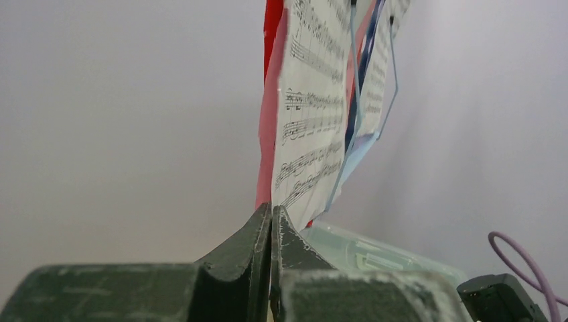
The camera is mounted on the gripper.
distance camera to pixel x=467, y=117 (inches): 27
distance from camera to pixel x=167, y=229 (inches): 27
sensor-to-pixel x=470, y=132 distance (inches): 27
